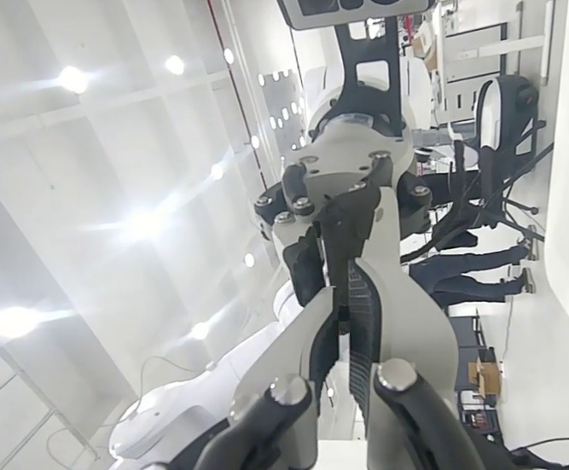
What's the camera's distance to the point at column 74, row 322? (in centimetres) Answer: about 447.1 cm
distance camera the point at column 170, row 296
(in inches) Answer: about 208.9 in
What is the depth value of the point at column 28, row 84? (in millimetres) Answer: about 4554 mm
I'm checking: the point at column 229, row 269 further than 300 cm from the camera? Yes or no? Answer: yes
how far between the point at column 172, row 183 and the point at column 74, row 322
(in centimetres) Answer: about 217.1 cm
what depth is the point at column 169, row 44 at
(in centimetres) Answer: about 598.1 cm
